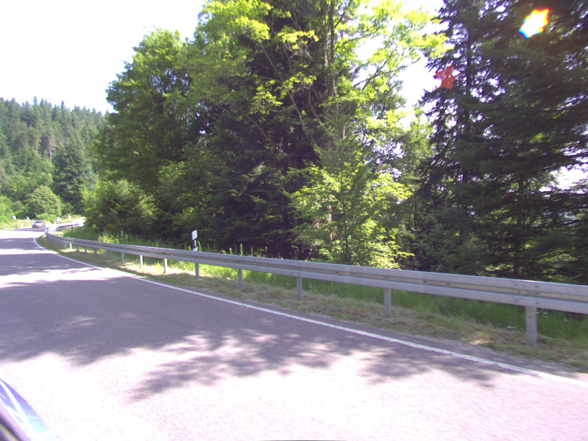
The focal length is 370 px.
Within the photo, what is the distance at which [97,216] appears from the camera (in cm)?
4810

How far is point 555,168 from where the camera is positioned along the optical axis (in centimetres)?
750

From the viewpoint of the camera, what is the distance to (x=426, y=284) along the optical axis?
99.7 feet

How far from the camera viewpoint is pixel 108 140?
3178 cm

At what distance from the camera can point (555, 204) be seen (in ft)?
27.2

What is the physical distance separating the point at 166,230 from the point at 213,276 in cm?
2415

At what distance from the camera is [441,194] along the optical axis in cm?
3018

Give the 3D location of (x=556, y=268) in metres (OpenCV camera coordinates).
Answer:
(7.56, 1.35, 10.33)

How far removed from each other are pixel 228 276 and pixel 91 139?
2581 centimetres

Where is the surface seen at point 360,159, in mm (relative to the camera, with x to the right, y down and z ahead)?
(1926, -1727, 10593)

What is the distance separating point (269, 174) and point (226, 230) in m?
3.23

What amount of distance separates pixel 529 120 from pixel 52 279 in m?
12.6

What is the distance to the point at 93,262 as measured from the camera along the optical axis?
15807 mm

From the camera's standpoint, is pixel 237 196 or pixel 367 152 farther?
pixel 237 196

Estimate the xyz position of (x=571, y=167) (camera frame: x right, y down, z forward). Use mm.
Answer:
(5968, -1108, 7705)

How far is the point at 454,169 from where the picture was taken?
26936 millimetres

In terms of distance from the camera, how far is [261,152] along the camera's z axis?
15325 millimetres

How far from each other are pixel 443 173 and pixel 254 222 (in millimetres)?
16800

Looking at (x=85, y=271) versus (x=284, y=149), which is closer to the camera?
(x=85, y=271)

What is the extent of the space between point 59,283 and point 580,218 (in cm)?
1334

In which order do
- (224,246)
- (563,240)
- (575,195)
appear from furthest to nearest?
(224,246) > (575,195) > (563,240)

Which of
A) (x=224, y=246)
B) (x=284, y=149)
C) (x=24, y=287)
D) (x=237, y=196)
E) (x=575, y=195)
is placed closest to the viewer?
(x=575, y=195)

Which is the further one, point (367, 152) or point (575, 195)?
point (367, 152)
